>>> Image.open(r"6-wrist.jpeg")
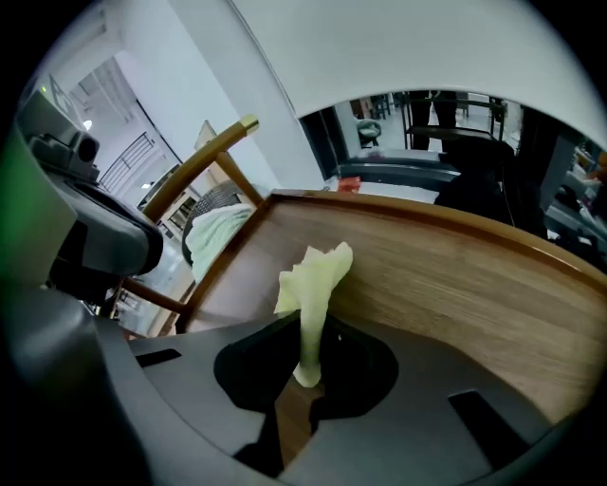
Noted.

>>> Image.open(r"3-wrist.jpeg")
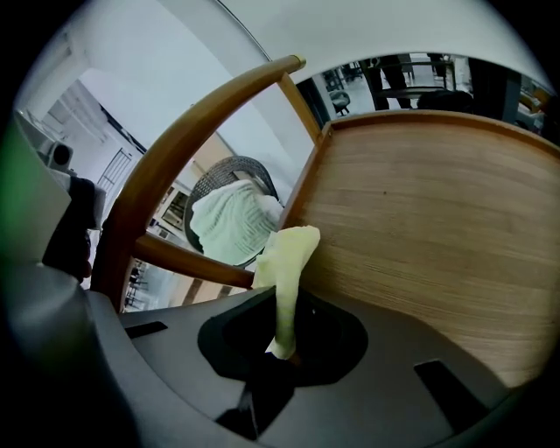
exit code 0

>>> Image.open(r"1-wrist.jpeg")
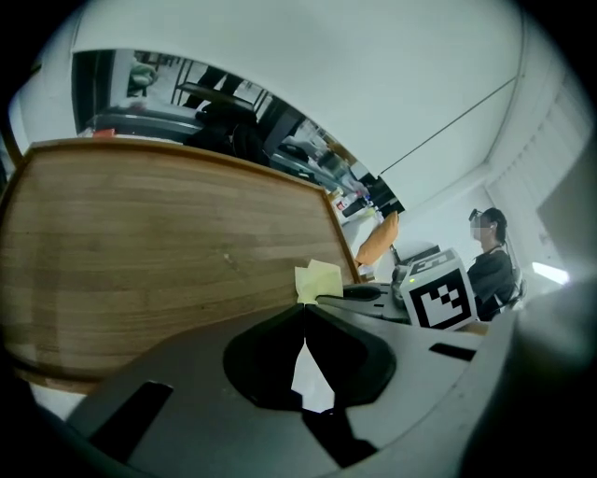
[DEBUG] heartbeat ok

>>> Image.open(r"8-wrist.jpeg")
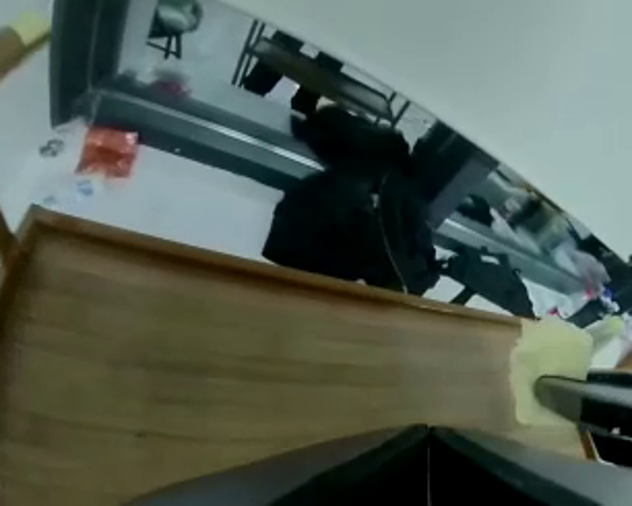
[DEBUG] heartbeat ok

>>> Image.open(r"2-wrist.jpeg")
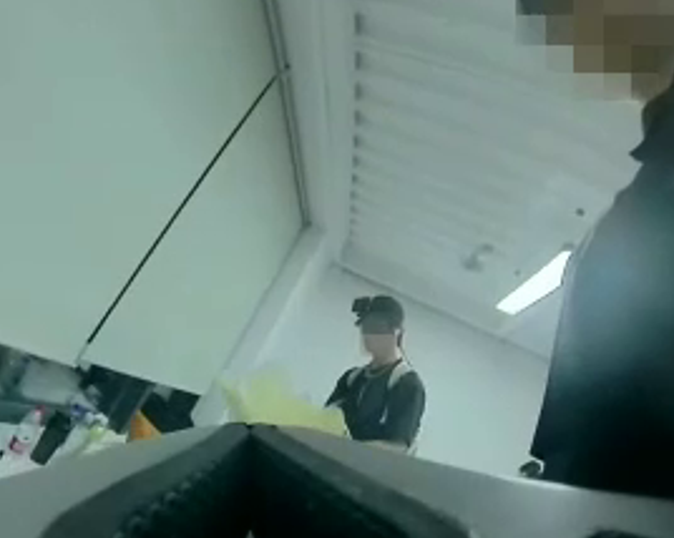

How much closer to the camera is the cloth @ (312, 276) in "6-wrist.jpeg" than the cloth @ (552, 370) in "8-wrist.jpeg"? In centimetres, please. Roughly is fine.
9 cm

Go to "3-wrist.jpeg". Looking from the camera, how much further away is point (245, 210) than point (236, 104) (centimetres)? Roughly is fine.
about 38 cm

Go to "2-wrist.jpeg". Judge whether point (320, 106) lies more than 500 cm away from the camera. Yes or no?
no

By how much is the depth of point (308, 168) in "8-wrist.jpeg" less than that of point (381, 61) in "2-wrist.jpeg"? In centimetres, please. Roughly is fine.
119 cm

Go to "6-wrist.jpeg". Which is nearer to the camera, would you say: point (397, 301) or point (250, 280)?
point (397, 301)

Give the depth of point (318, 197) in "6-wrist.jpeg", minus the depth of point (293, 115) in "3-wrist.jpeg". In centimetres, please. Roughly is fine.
-34 cm

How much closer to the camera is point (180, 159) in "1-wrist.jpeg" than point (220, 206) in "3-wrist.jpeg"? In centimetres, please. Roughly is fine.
39 cm

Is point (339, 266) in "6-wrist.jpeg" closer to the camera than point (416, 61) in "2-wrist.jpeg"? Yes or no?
yes

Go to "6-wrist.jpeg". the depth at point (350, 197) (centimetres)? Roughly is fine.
about 15 cm

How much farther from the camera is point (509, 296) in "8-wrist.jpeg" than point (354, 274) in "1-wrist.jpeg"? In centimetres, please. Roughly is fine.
54 cm

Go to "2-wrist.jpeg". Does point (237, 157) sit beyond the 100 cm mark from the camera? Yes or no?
yes

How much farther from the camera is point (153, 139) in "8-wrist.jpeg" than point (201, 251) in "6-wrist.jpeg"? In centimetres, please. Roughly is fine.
13 cm

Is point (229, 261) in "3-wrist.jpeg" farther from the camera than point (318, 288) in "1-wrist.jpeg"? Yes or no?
yes

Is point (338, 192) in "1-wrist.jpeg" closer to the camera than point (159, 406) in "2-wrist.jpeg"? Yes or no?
yes

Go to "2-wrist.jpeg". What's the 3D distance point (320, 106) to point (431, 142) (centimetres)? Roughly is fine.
about 77 cm

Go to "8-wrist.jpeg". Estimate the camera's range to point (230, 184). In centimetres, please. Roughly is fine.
about 73 cm

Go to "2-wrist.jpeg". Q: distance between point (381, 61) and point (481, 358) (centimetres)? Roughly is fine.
about 312 cm

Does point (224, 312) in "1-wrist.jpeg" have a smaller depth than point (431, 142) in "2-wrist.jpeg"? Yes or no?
yes

